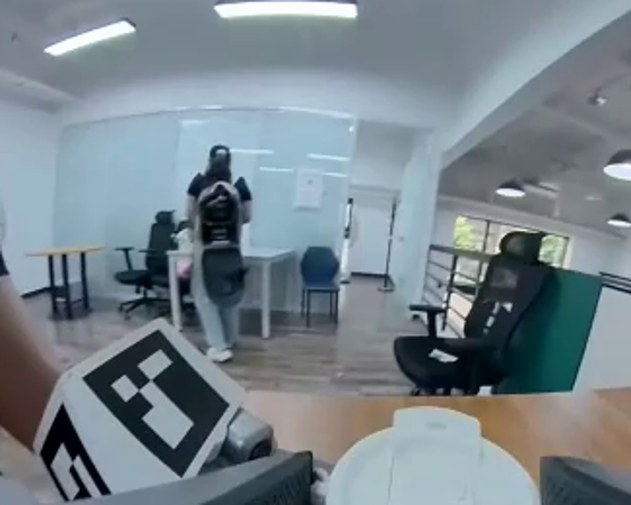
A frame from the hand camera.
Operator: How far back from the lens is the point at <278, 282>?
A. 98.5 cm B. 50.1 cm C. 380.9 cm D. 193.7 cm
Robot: C.
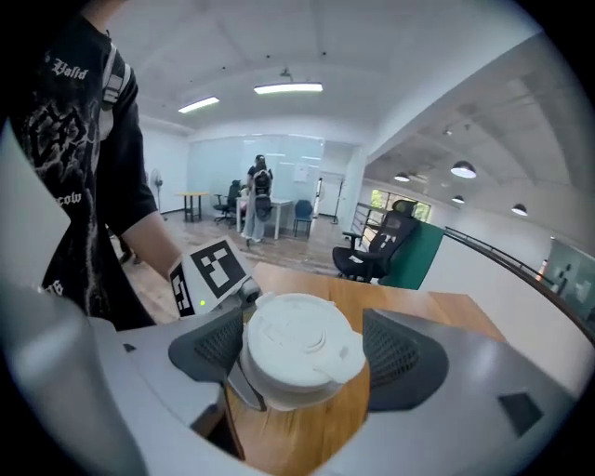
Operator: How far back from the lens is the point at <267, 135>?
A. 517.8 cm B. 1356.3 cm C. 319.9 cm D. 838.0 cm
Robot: C.
